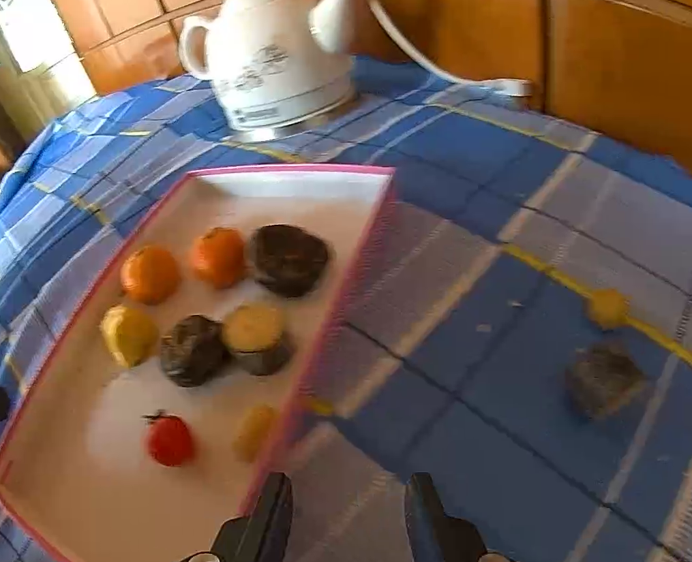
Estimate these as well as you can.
Where along the depth axis is the cherry tomato seen at (168, 440), counting from the camera?

Around 181 mm.

How far off is the dark chunk seen at (603, 381) from whoever took this picture?

Around 162 mm.

Calculate the distance from the cherry tomato seen at (168, 440) to the point at (121, 412).

Around 67 mm.

what is distance of the point at (119, 388) to the camera

Around 237 mm.

I'd like the distance from the camera to the point at (121, 412).

Around 224 mm.

Say how far the dark chunk seen at (603, 381) is from the small yellow fruit seen at (255, 432).

Around 162 mm.

